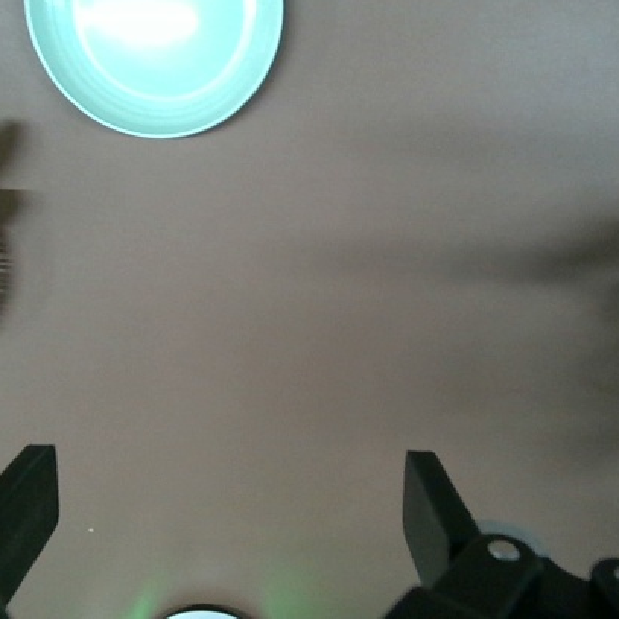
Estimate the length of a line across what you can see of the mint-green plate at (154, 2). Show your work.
True size: about 19.7 cm
Edge pixels: (26, 13), (282, 13)
Apparent size = 282 - 26 = 256 px
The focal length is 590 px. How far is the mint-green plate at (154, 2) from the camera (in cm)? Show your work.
Depth = focal length * true size / apparent size = 590 * 19.7 / 256 = 45.4 cm
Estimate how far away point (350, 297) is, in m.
0.548
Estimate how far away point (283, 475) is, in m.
0.610
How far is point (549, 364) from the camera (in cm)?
56.9
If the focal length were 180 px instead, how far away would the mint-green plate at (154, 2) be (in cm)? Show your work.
Depth = focal length * true size / apparent size = 180 * 19.7 / 256 = 13.9 cm
